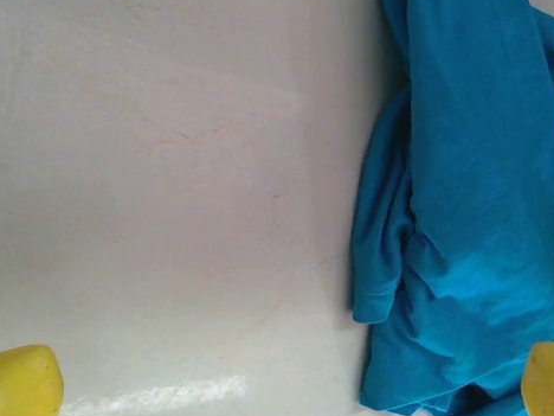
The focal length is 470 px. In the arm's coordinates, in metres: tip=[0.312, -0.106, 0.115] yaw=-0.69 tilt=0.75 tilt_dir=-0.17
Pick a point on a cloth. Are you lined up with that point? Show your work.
Cloth: pixel (476, 218)
Going straight down, the gripper lands at: (122, 271)
Offset right in the picture ≈ 0.156 m
Offset up in the picture ≈ 0.009 m
Picture right, in the arm's axes = (cos(yaw), sin(yaw)) = (cos(-0.69), sin(-0.69)) = (0.771, -0.637)
Picture up, in the arm's axes = (-sin(yaw), cos(yaw)) = (0.637, 0.771)
Move = offset right × picture right + offset up × picture up = 0.156 × (0.771, -0.637) + 0.009 × (0.637, 0.771) = (0.126, -0.092) m
Goal = tip + move = (0.312, -0.106) + (0.126, -0.092) = (0.438, -0.198) m
Length of the move = √(0.126² + (-0.092)²) = 0.156 m
Lined up (within 0.02 m)? 0.156 ≥ 0.02, so no
